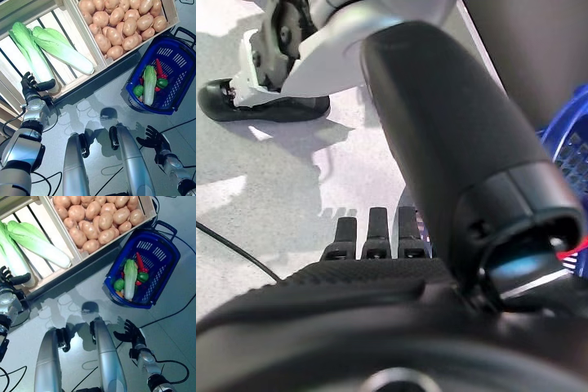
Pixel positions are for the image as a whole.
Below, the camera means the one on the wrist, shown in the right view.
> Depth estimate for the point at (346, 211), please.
roughly 18.9 inches
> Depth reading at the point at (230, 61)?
roughly 15.6 inches
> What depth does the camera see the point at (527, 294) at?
roughly 2.0 inches
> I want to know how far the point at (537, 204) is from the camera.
roughly 1.9 inches
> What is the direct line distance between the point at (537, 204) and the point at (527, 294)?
roughly 0.8 inches
